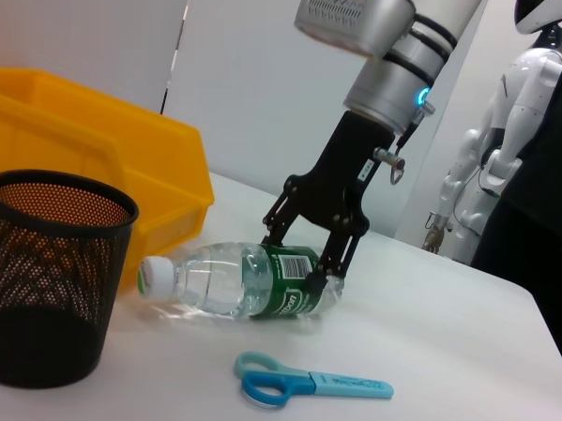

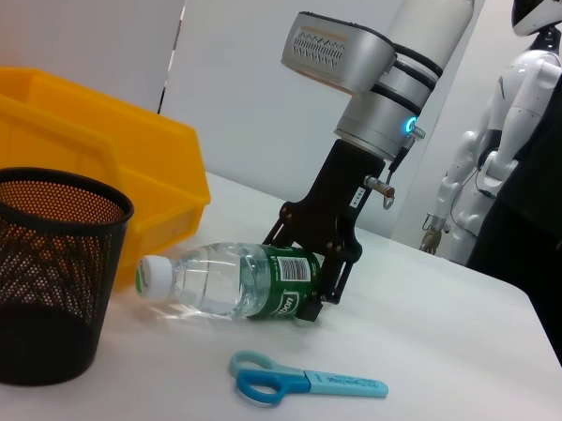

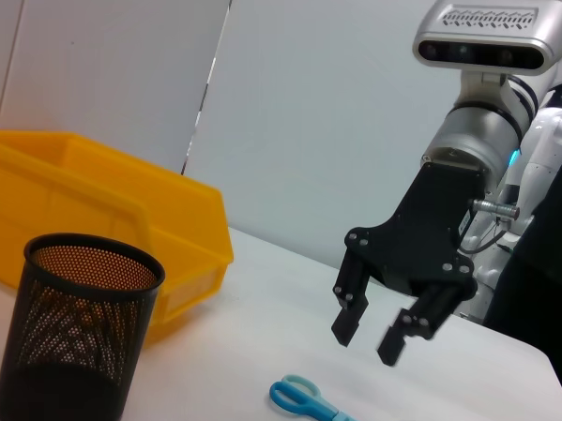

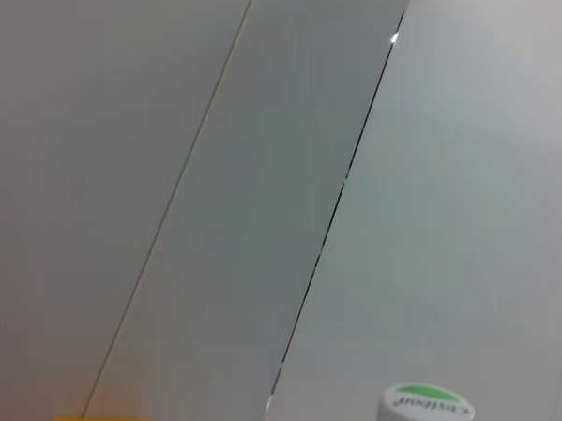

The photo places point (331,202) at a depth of 88.1 cm.
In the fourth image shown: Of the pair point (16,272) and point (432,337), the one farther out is point (432,337).
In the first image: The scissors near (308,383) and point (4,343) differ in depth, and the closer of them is point (4,343).
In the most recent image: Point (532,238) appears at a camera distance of 83.6 cm.
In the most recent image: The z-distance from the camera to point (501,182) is 86.7 cm.
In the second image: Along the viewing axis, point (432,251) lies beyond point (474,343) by 191.8 cm.
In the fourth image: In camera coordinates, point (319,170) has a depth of 82.0 cm.
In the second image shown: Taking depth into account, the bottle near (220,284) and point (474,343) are 29.3 cm apart.
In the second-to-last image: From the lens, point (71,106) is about 61.1 cm away.
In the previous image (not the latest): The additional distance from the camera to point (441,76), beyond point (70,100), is 20.7 cm.
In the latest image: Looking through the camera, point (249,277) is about 73.7 cm away.
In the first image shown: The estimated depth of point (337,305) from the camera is 55.9 cm.
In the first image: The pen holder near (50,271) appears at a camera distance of 30.5 cm.
